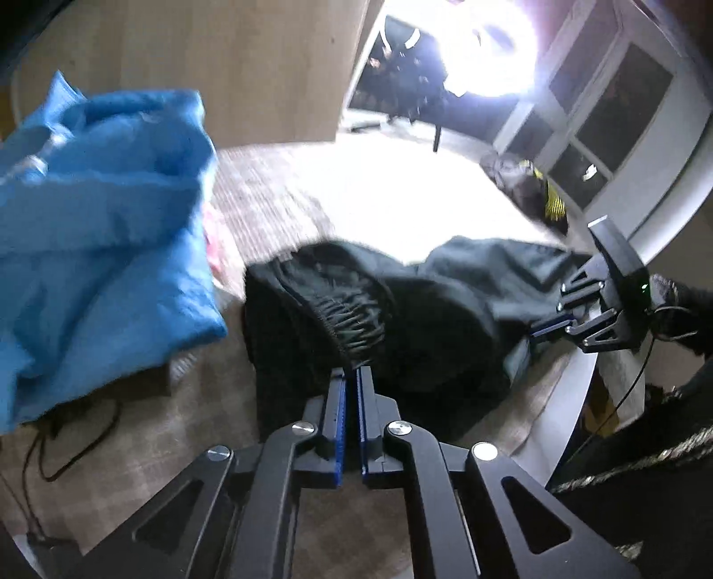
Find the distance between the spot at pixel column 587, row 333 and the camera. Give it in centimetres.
around 21.9 cm

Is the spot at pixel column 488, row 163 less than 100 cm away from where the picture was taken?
yes

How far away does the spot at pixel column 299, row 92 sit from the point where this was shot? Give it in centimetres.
around 34.5 cm

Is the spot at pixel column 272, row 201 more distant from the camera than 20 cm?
yes

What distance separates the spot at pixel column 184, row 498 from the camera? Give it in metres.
around 0.043 m

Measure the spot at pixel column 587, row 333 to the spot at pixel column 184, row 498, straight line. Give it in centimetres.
around 34.6 cm

